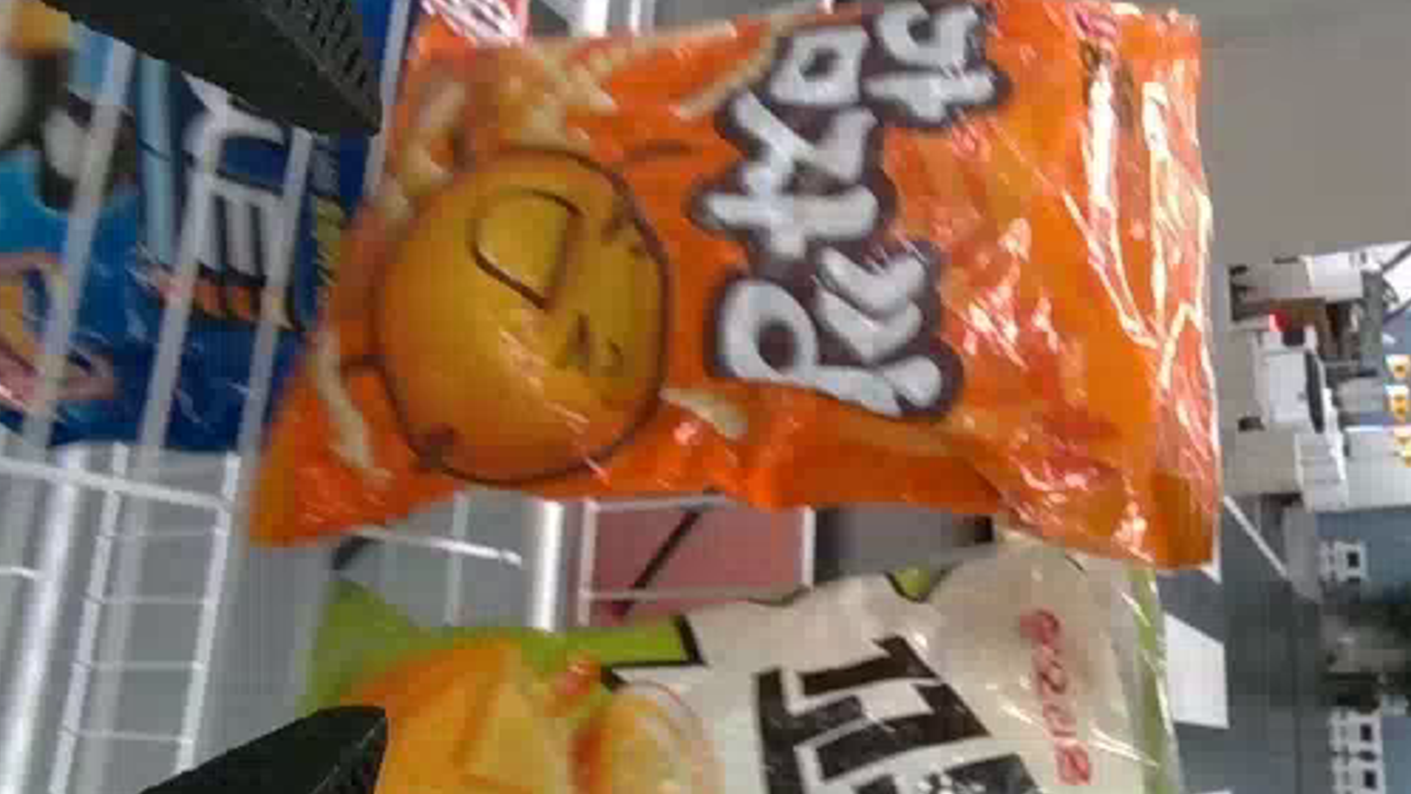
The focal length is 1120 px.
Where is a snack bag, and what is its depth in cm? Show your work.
Position in the image: (845, 253)
Opposite edges: (344, 257), (1205, 279)
Apparent size = √((1205 - 344)² + (279 - 257)²) = 861 px
Actual size ≈ 20.6 cm
Distance from the camera = focal length · actual size / apparent size = 1120 · 20.6 / 861 = 26.8 cm
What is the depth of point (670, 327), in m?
0.250
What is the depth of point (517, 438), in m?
0.256
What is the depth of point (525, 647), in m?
0.259
